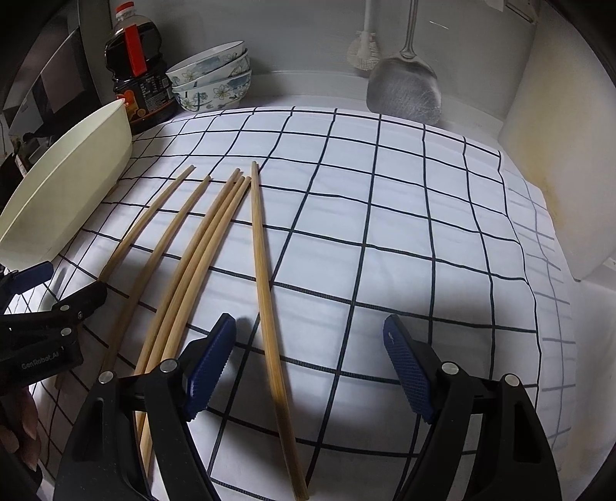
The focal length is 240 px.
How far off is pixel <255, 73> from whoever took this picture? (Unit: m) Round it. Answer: about 0.28 meters
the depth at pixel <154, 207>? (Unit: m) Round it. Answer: about 0.17 meters
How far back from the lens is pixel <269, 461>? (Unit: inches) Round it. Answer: about 3 inches
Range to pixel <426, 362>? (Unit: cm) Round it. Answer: about 7 centimeters
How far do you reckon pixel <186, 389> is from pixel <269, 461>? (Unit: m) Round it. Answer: about 0.06 meters
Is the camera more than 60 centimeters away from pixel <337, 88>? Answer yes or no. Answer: no
